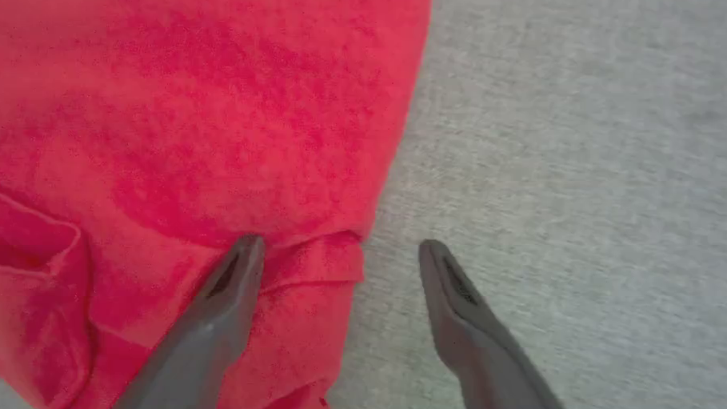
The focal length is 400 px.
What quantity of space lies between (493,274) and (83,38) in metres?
0.15

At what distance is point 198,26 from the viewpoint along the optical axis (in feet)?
0.39

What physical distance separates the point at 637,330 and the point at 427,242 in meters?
0.07

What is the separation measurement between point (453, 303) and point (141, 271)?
9.2 centimetres

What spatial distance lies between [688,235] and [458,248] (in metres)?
0.07

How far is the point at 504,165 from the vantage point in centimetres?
12.2

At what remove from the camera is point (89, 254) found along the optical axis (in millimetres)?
117

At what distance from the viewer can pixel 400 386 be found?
0.398 feet

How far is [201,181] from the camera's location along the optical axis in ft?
0.38

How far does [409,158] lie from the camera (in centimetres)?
12.2

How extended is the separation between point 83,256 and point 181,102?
5.8cm

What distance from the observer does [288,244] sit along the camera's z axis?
0.372ft

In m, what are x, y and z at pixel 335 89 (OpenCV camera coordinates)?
(-0.008, -0.033, 0.116)

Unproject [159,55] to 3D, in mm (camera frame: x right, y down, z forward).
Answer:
(-63, -46, 118)

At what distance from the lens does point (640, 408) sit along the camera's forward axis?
120mm

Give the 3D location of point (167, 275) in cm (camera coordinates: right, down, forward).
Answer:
(-5.9, 2.2, 11.5)

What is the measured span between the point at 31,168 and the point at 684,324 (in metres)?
0.21

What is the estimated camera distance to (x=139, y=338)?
11.4 centimetres
